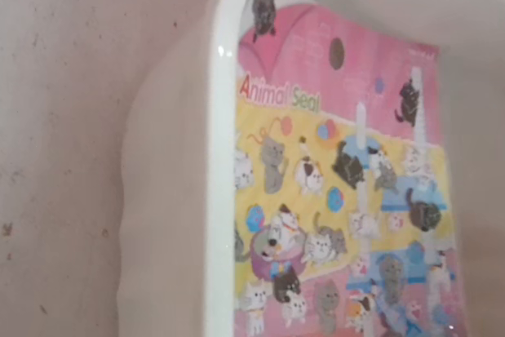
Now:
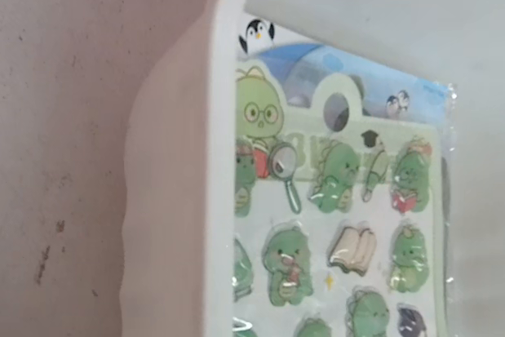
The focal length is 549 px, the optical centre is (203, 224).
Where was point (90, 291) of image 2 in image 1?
[38, 307]
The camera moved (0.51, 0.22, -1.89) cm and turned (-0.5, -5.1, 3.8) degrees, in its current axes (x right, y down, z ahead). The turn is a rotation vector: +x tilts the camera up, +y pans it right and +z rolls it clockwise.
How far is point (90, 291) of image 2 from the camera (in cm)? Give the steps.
Match in image 1: (38, 307)
Lens distortion: small, but non-square pixels can throw off triangulation
Estimated depth ≈ 15.7 cm
